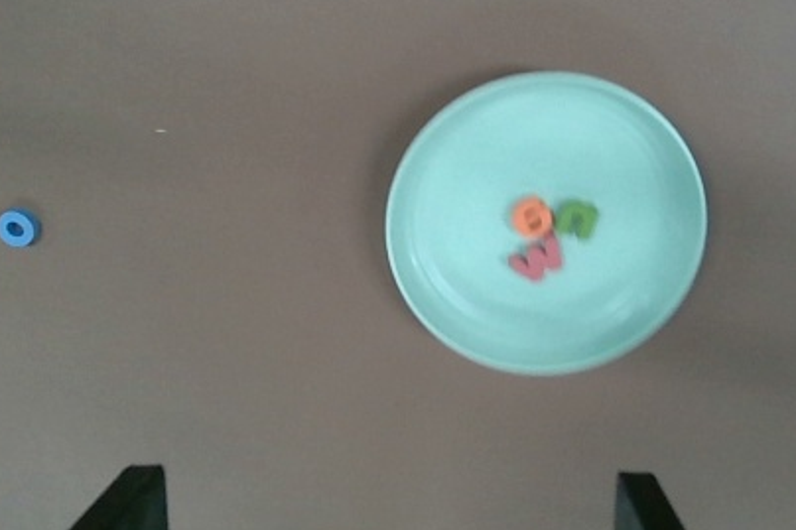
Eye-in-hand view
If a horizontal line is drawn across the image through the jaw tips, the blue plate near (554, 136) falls above it.
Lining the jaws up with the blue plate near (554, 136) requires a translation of 8.0 centimetres right and 6.9 centimetres up.
